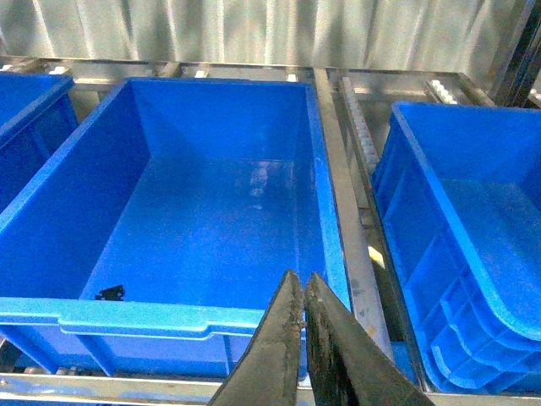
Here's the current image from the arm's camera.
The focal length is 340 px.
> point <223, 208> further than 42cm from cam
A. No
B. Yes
B.
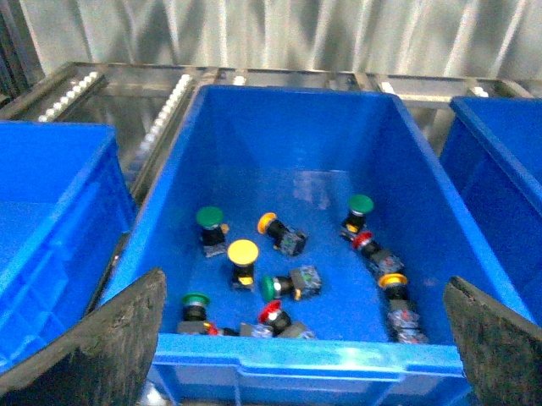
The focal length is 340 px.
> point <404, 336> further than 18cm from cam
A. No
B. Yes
B.
